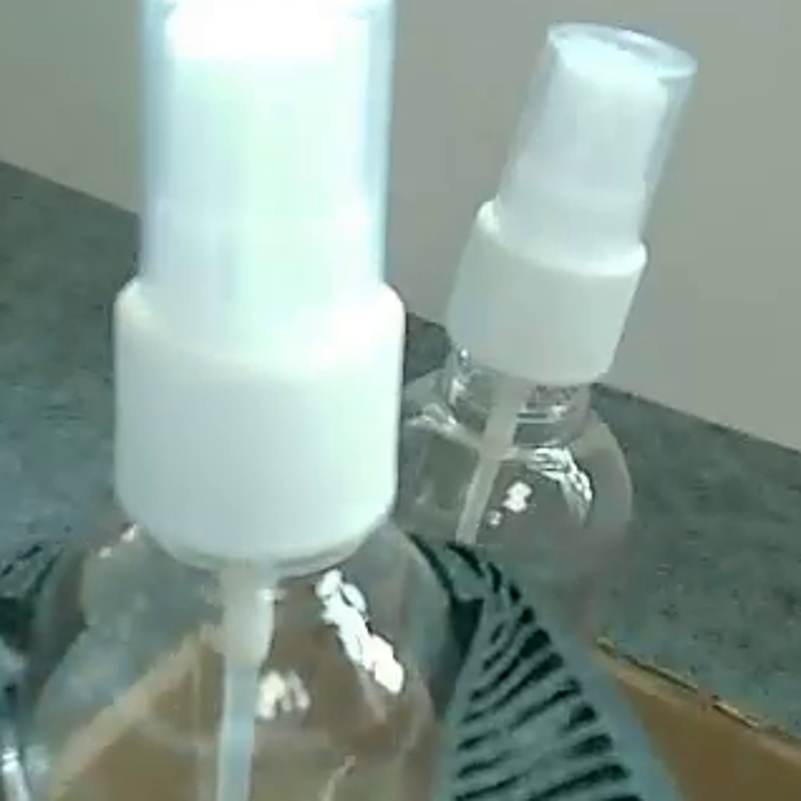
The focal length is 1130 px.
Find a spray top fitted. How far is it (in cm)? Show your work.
Location: (552, 260)
Edges: (513, 376), (632, 34)
Span in the image = sqrt((632 - 513)^2 + (376 - 34)^2) = 362 px
True span ≈ 4.4 cm
Depth = focal length * true span / span in the image = 1130 * 4.4 / 362 = 13.7 cm
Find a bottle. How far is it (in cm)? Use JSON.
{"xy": [515, 469], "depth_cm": 15.3}
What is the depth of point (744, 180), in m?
0.315
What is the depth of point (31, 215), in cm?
41.9
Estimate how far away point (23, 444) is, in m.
0.298
